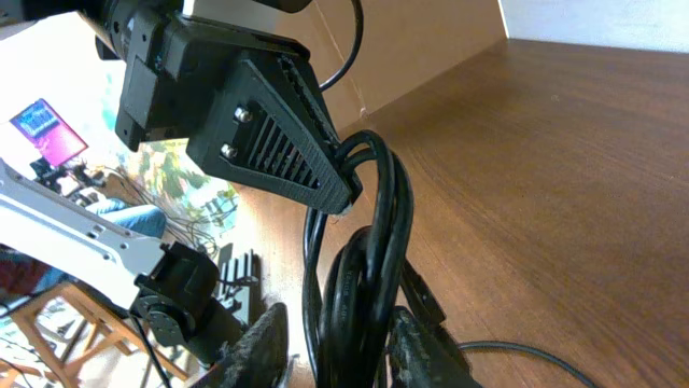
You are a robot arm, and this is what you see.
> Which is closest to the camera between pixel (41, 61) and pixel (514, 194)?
Pixel (514, 194).
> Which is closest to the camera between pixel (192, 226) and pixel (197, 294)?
Pixel (197, 294).
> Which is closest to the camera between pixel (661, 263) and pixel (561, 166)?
Pixel (661, 263).
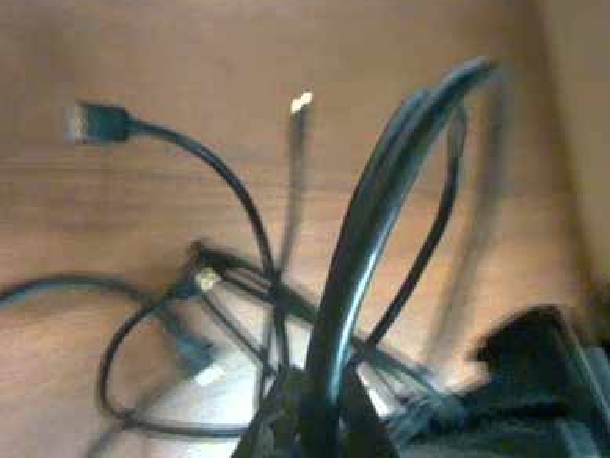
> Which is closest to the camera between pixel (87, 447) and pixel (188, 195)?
Pixel (87, 447).
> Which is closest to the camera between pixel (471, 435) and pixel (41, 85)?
Pixel (471, 435).
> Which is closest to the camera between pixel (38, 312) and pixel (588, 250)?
Pixel (38, 312).
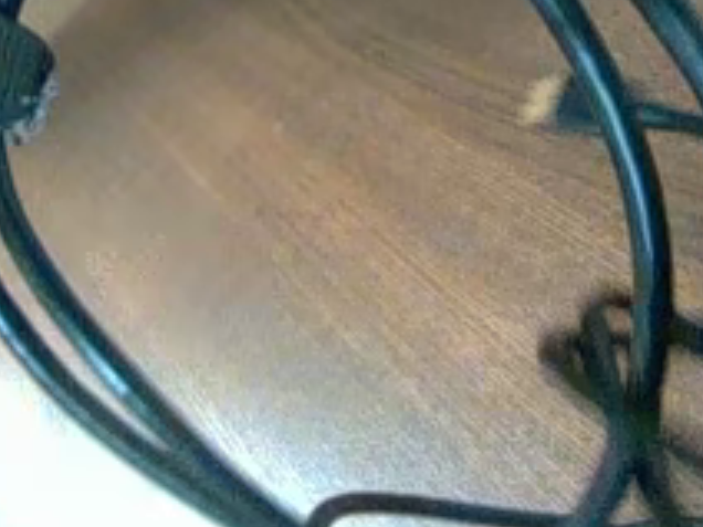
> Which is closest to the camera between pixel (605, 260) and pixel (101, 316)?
Pixel (605, 260).
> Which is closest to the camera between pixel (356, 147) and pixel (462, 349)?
Pixel (462, 349).
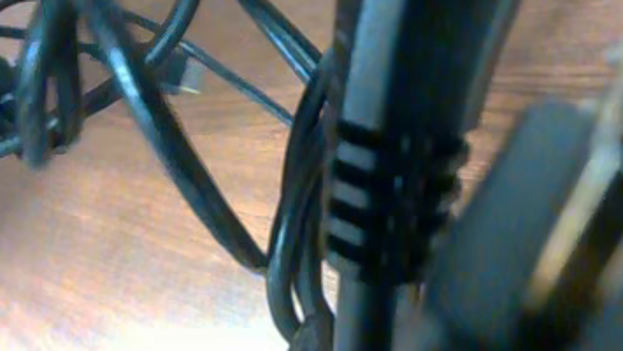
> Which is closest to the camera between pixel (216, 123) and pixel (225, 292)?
Pixel (225, 292).
